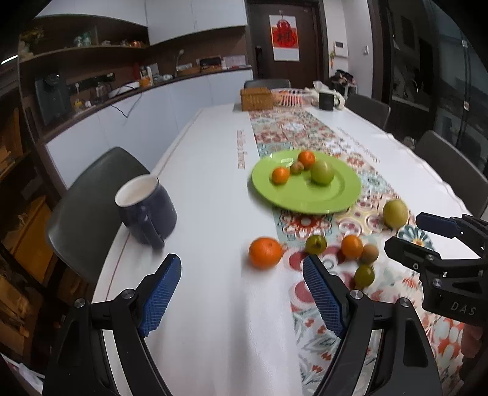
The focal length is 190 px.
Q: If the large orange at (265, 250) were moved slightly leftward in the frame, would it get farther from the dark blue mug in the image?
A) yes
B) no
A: B)
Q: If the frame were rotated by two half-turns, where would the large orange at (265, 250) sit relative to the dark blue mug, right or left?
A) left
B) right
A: B)
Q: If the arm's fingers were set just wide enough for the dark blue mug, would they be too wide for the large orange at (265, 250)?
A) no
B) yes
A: B)
